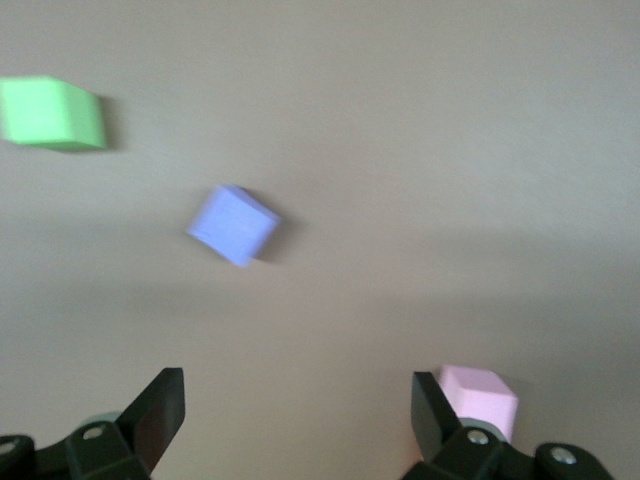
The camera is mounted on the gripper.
How far is the green cube at x=49, y=114 away from the light pink block at x=481, y=393? Tell me briefly. Answer: About 519 millimeters apart.
How far is the spot at x=532, y=425 away from the spot at x=26, y=25? Tell me briefly. Answer: About 748 millimeters apart.
How far is the spot at x=528, y=32 away from the spot at x=299, y=313? Tell me briefly. Answer: About 402 millimeters apart.
How far is the spot at x=365, y=430 away from the spot at x=296, y=226? Tell me briefly. Answer: About 269 millimeters apart.
How far does the camera sit from the green cube at x=49, y=114? Tell me briefly. Answer: Around 376 millimeters.
Could you estimate how far the spot at x=365, y=430 is from the camera? Tell me briefly. Answer: 482 millimeters from the camera.
